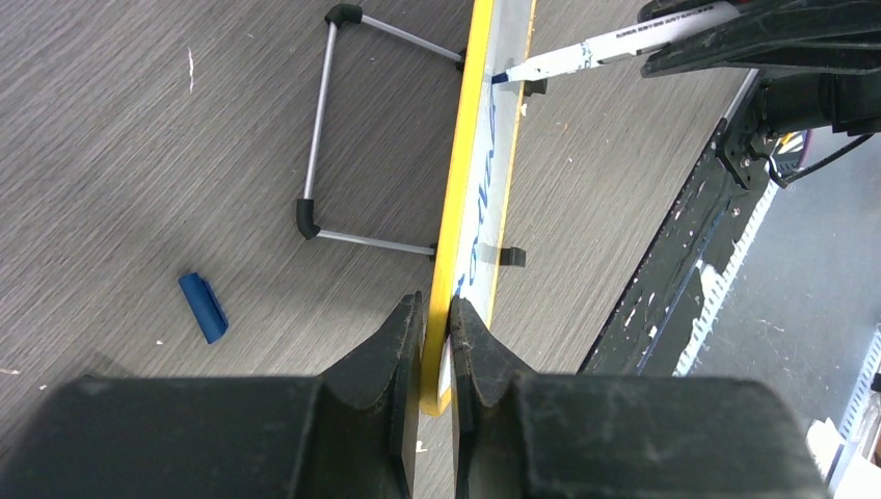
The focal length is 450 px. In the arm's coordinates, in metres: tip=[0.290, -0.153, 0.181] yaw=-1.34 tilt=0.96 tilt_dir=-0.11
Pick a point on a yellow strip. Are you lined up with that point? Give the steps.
Yellow strip: at (432, 404)
Spot straight below the gripper: (327, 281)
Offset right in the picture ≈ -0.007 m (measured parallel to the ground, though from here the point appears right of the landing spot)
Offset up in the picture ≈ -0.027 m
Picture right, in the arm's axes = (cos(yaw), sin(yaw)) = (cos(-1.34), sin(-1.34)) = (0.229, -0.973)
Picture up, in the arm's axes = (-sin(yaw), cos(yaw)) = (0.973, 0.229)
Move = offset right · picture right + offset up · picture up = -0.007 · (0.229, -0.973) + (-0.027) · (0.973, 0.229) = (-0.028, 0.001) m
Goal = tip + move = (0.290, -0.153) + (-0.028, 0.001) = (0.262, -0.152) m
Distance to move = √((-0.028)² + 0.001²) = 0.028 m
Lined up (within 0.02 m)? 0.028 ≥ 0.02, so no
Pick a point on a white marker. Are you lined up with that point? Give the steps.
White marker: at (640, 38)
Spot straight below the gripper: (327, 281)
Offset right in the picture ≈ 0.063 m
Offset up in the picture ≈ 0.090 m
Picture right, in the arm's axes = (cos(yaw), sin(yaw)) = (cos(-1.34), sin(-1.34)) = (0.229, -0.973)
Picture up, in the arm's axes = (-sin(yaw), cos(yaw)) = (0.973, 0.229)
Move = offset right · picture right + offset up · picture up = 0.063 · (0.229, -0.973) + 0.090 · (0.973, 0.229) = (0.102, -0.041) m
Goal = tip + move = (0.290, -0.153) + (0.102, -0.041) = (0.392, -0.194) m
Distance to move = √(0.102² + (-0.041)²) = 0.110 m
Lined up (within 0.02 m)? 0.110 ≥ 0.02, so no
